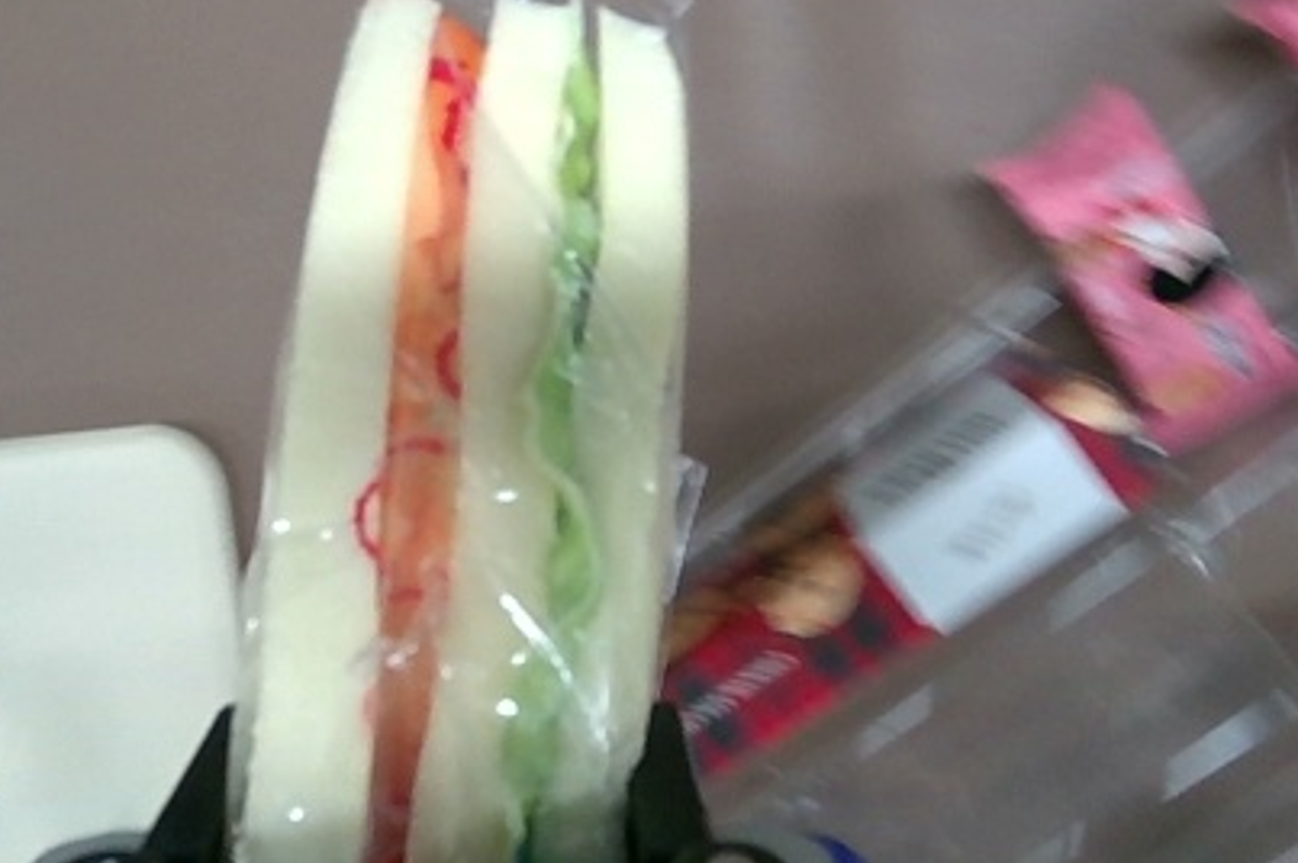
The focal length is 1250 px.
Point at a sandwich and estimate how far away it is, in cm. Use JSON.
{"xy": [462, 571], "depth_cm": 13.8}
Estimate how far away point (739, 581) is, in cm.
48.0
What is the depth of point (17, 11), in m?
0.563
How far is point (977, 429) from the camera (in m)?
0.436
